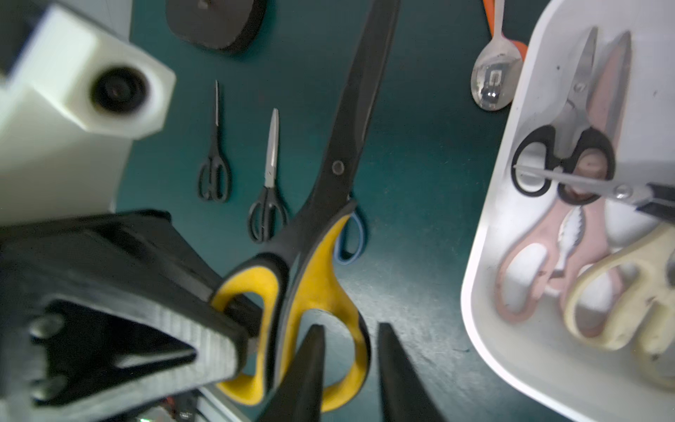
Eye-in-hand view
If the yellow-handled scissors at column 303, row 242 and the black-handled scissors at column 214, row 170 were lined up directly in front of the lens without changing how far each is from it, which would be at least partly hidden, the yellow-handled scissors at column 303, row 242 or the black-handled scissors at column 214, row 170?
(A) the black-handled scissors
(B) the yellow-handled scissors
A
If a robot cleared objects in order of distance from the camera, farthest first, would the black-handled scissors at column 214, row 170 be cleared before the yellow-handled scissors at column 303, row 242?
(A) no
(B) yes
B
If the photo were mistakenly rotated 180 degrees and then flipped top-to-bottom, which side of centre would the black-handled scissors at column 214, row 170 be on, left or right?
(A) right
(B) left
A
